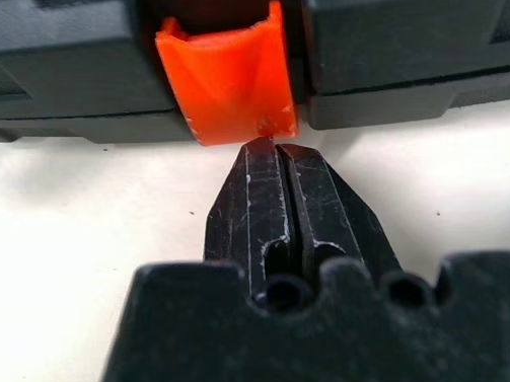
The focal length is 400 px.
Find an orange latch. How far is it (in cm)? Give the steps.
Location: (228, 84)
Edges: (170, 84), (289, 67)
Size in the image = sqrt((289 - 170)**2 + (84 - 67)**2) = 120 px
Actual size ~ 2.7 cm
Depth = focal length * actual size / size in the image = 400 * 2.7 / 120 = 9.0 cm
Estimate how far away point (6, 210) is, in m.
0.13
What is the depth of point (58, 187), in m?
0.13
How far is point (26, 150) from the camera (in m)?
0.14
